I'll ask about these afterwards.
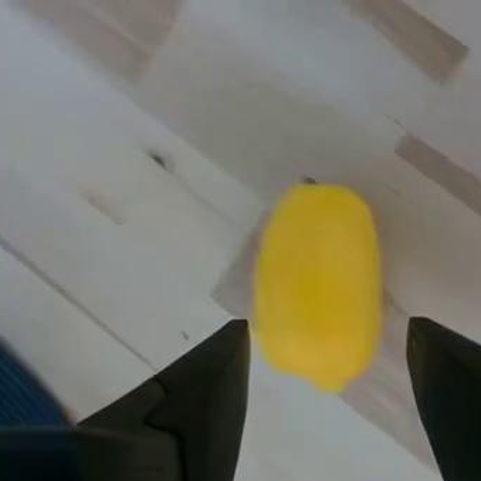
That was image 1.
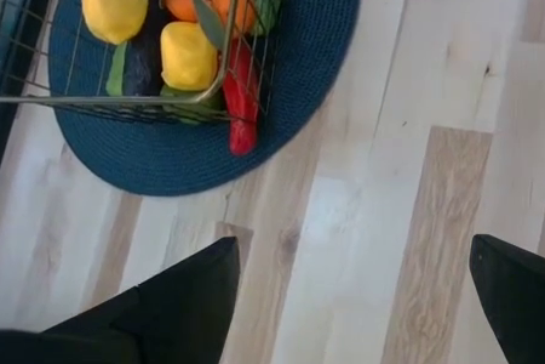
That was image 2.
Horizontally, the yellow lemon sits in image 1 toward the right.
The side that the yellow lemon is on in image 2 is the left.
